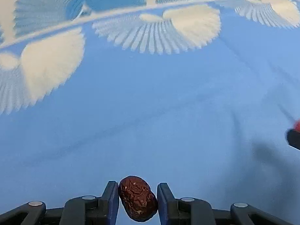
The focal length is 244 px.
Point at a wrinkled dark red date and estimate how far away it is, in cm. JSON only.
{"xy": [138, 202], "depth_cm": 13.1}
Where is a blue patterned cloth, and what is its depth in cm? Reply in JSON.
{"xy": [179, 113], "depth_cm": 34.1}
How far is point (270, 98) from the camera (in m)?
0.350
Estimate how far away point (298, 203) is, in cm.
25.0
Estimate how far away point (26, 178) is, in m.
0.292
